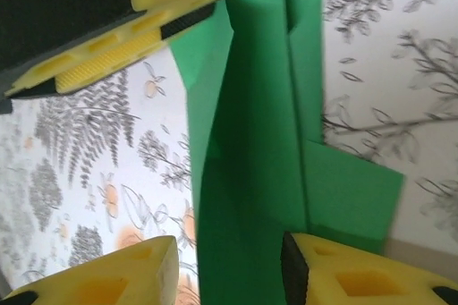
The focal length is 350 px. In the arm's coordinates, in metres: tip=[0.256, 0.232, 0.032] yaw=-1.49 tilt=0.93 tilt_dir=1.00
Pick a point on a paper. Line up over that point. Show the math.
Paper: pixel (252, 154)
Where the gripper would land: (273, 236)
Offset right in the image: about -0.008 m
Offset up in the image: about 0.025 m
Image right, in the arm's axes = (cos(yaw), sin(yaw)) = (cos(-1.49), sin(-1.49)) = (0.081, -0.997)
Image up, in the arm's axes = (-sin(yaw), cos(yaw)) = (0.997, 0.081)
Move = offset right * image right + offset up * image up = -0.008 * (0.081, -0.997) + 0.025 * (0.997, 0.081) = (0.024, 0.010) m
Goal = tip + move = (0.256, 0.232) + (0.024, 0.010) = (0.280, 0.242) m
Length of the move = sqrt(0.024^2 + 0.010^2) = 0.026 m
Lined up to begin with (within 0.02 m)? 0.026 >= 0.02, so no
